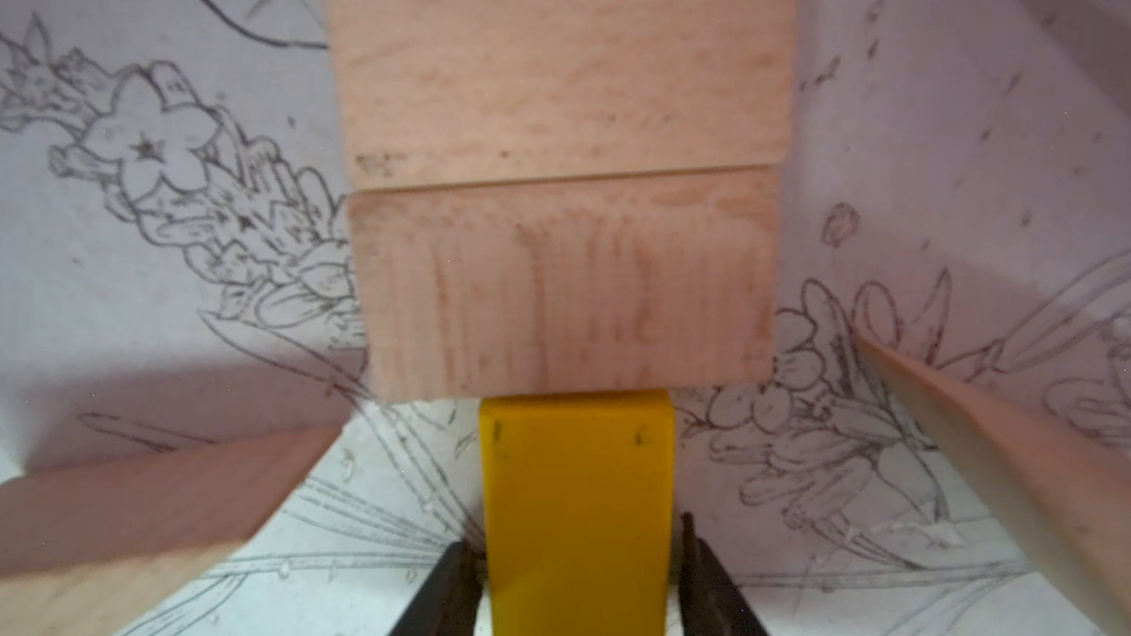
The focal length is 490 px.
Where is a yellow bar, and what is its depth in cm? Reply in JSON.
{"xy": [573, 459], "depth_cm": 7.6}
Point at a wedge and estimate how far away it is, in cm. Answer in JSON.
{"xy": [84, 543], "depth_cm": 6.9}
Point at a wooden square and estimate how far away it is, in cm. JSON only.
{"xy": [563, 149], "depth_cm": 6.5}
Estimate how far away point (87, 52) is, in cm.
7.7
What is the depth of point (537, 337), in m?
0.072
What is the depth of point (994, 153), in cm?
7.9
